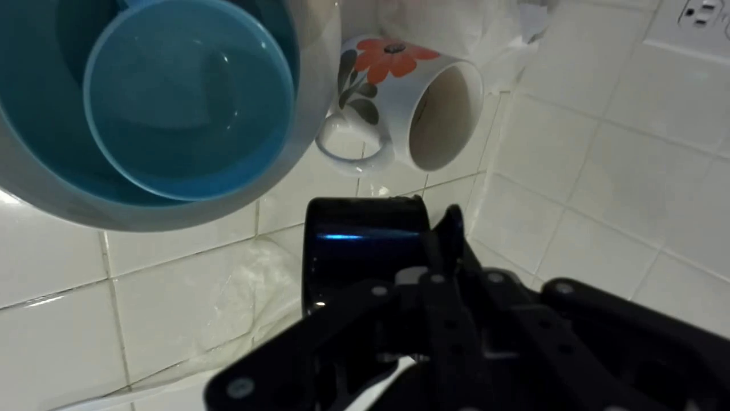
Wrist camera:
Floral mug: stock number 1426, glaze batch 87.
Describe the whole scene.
A black gripper reaches in from the bottom of the view toward a dark, glossy cup-like object on white tiles. A white mug with an orange flower lies on its side nearby, and blue-lined bowls are nested at the upper left. Crumpled clear plastic lies on the tiles, and a power outlet is on the tiled wall at the upper right.

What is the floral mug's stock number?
1426

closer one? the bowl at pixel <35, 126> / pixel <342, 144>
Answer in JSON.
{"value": "bowl at pixel <35, 126>"}

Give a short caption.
Gripper among dishes on a tiled counter

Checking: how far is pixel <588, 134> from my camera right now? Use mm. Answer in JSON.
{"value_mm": 488}

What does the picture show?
A robot gripper is at a dark, shiny cup-like object on a white tiled counter, near a floral mug and blue bowls.

